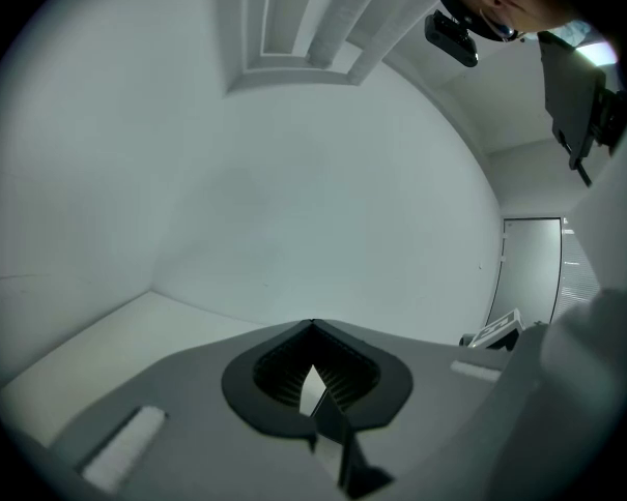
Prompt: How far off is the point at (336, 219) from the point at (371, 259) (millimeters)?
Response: 235

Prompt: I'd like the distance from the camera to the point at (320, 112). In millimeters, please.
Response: 536

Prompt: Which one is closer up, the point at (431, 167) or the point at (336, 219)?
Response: point at (336, 219)

